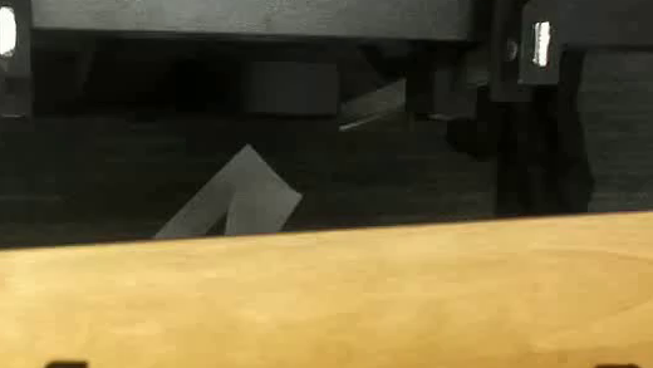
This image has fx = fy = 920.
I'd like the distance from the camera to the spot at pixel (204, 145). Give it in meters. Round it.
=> 1.33 m
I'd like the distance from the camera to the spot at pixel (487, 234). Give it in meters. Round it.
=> 0.51 m
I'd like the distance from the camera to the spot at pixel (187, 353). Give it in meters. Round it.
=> 0.46 m
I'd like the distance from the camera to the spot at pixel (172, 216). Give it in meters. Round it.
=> 1.31 m
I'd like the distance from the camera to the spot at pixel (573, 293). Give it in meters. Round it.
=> 0.52 m
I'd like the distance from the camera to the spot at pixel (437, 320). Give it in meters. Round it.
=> 0.50 m
